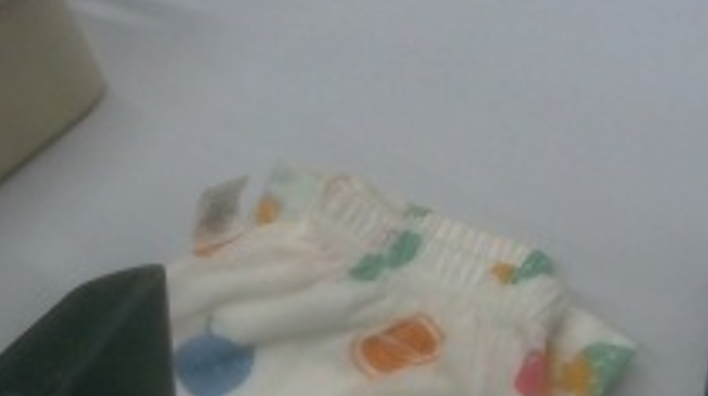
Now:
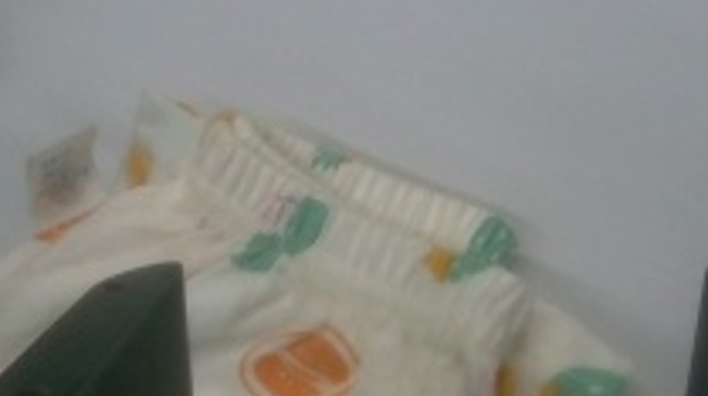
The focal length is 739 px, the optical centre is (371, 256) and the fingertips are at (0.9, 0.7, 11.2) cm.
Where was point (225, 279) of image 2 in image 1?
[341, 284]
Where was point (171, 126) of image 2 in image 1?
[298, 183]
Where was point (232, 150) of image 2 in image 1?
[350, 198]
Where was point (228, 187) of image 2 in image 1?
[346, 223]
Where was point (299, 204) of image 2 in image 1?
[400, 235]
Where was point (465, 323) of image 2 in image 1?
[523, 307]
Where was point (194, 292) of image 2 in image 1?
[316, 294]
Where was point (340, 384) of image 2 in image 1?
[429, 353]
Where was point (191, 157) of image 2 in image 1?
[315, 204]
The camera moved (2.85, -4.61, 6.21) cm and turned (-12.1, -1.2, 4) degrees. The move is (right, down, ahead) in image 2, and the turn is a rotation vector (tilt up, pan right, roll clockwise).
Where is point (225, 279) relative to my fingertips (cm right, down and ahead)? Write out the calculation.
Match in image 1: (341, 284)
Lens distortion: small
With the camera's turn undone = (341, 284) rotated by (12.1, 1.2, -4) degrees = (353, 128)
Shift in y = 128 - 279 = -151 px
Pixels from centre = 128 - 256 = -128 px
Depth = (focal length × move down - pixels from centre × move ahead) / shift = (739 × (-4.61) - (-128) × 6.21) / (-151) = (-3406.79 - (-794.88)) / (-151) = -2611.91 / (-151) = 17.3 cm
Right of the camera = (x - centre x) × depth / focal length = (225 - 371) × 17.3 / 739 = -3.4 cm
Down from the camera = (y - centre y) × depth / focal length = (279 - 256) × 17.3 / 739 = 0.5 cm
From the fingertips = (right, down, depth) - fingertips = (-3.4, 0.5, 17.3) - (0.9, 0.7, 11.2) = (-4.3, -0.2, 6.1) cm
Between the fingers? no
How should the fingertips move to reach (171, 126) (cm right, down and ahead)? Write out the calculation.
Match in image 1: (298, 183)
Lens distortion: small
With the camera's turn undone = (298, 183) rotated by (12.1, 1.2, -4) degrees = (300, 25)
Shift in x = 300 - 171 = 129 px
Pixels from centre = 300 - 371 = -71 px
Depth = (focal length × move right - pixels from centre × move ahead) / shift = (739 × 2.85 - (-71) × 6.21) / 129 = (2106.15 - (-440.91)) / 129 = 2547.06 / 129 = 19.7 cm
Right of the camera = (x - centre x) × depth / focal length = (171 - 371) × 19.7 / 739 = -5.3 cm
Down from the camera = (y - centre y) × depth / focal length = (126 - 256) × 19.7 / 739 = -3.5 cm
From the fingertips = (right, down, depth) - fingertips = (-5.3, -3.5, 19.7) - (0.9, 0.7, 11.2) = (-6.2, -4.2, 8.5) cm
Between the fingers? no
